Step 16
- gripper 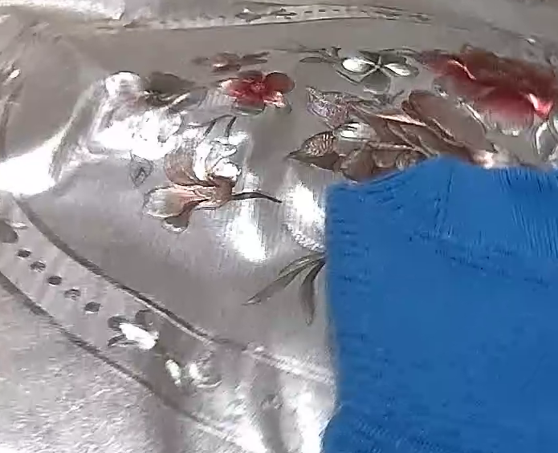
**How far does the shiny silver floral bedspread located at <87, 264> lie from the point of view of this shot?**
0.220 metres

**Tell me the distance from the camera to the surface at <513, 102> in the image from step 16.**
0.336 metres

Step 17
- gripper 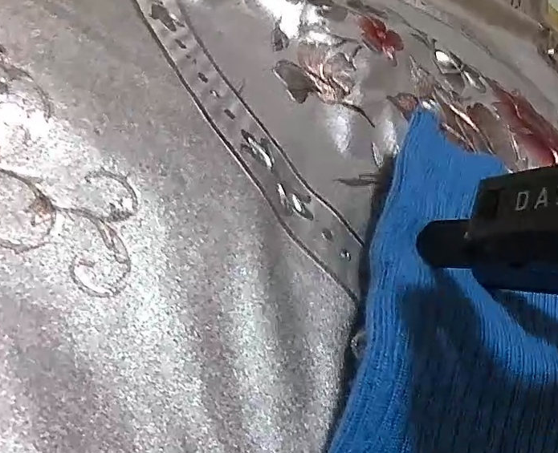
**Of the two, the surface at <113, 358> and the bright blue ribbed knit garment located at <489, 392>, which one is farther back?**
the bright blue ribbed knit garment located at <489, 392>

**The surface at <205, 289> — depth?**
0.181 metres

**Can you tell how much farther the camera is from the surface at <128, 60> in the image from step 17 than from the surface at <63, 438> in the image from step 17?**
0.088 metres

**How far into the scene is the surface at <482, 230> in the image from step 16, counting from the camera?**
0.233 metres

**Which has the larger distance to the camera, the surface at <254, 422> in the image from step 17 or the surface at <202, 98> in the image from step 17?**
the surface at <202, 98> in the image from step 17

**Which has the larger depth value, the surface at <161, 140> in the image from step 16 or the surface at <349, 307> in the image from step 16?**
the surface at <161, 140> in the image from step 16

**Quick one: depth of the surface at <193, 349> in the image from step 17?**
0.168 metres

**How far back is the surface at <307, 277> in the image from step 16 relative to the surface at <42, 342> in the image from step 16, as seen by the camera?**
0.036 metres

